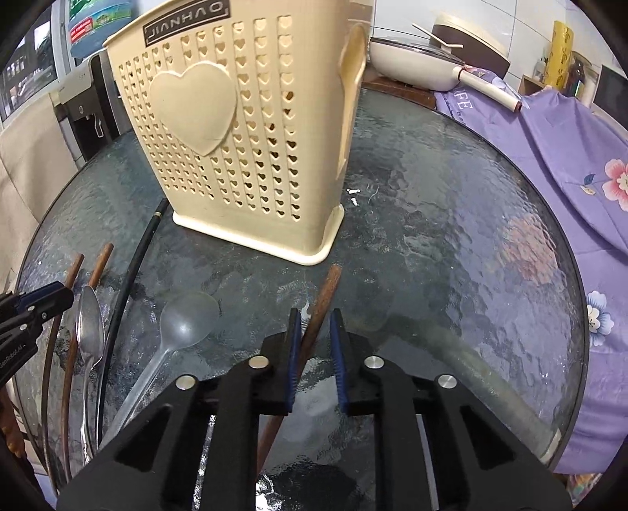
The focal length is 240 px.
Q1. what is distance of the surface at <350, 273> to the camera
No need to be exact. Reply in plain English.
A1. The camera is 15 centimeters from the surface at <350, 273>.

Q2. what is distance of the surface at <236, 183> to the camera
No need to be exact. Reply in plain English.
A2. The camera is 12 centimeters from the surface at <236, 183>.

Q3. what is distance of the surface at <187, 346> to the camera
No need to be exact. Reply in plain English.
A3. The camera is 12 centimeters from the surface at <187, 346>.

Q4. what is distance of the surface at <229, 57> to the camera
No need to be exact. Reply in plain English.
A4. The camera is 6 centimeters from the surface at <229, 57>.

Q5. what is distance of the surface at <132, 322> to the camera
No need to be exact. Reply in plain English.
A5. The camera is 12 centimeters from the surface at <132, 322>.

Q6. what is distance of the surface at <389, 329> to the camera
No need to be exact. Reply in plain English.
A6. The camera is 13 centimeters from the surface at <389, 329>.

